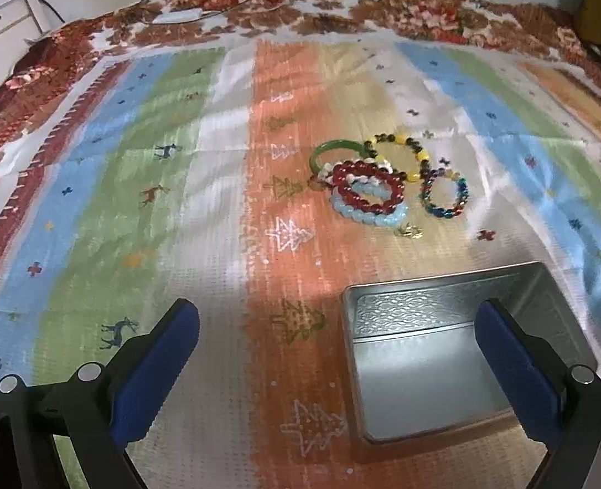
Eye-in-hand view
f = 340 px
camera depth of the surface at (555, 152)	39.6 centimetres
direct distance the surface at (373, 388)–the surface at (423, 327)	5.7 centimetres
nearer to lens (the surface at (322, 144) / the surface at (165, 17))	the surface at (322, 144)
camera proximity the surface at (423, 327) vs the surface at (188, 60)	the surface at (423, 327)
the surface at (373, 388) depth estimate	20.9 centimetres
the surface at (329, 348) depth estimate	23.6 centimetres
